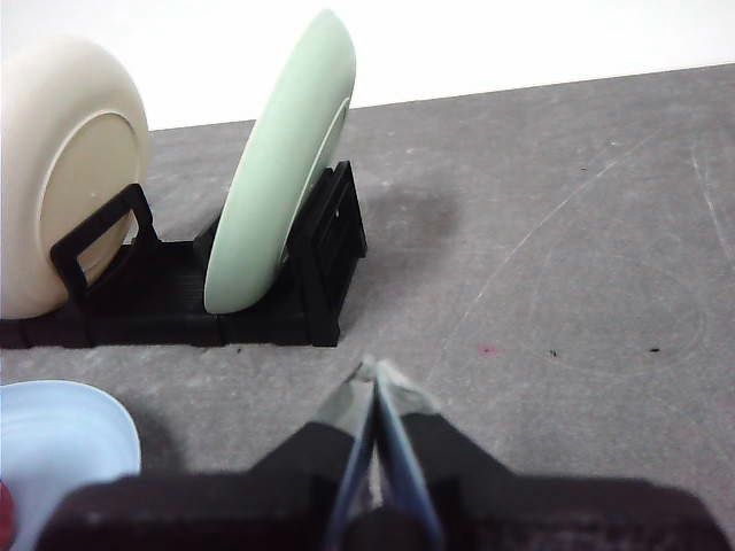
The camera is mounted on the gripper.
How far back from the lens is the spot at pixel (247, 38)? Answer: Around 72.8 centimetres.
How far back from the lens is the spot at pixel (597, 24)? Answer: Around 65.7 centimetres.
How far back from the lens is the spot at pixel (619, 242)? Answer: Around 37.1 centimetres.
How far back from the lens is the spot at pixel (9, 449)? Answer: Around 28.9 centimetres.
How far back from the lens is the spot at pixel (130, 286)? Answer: Around 40.6 centimetres.
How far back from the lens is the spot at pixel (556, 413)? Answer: Around 25.9 centimetres.
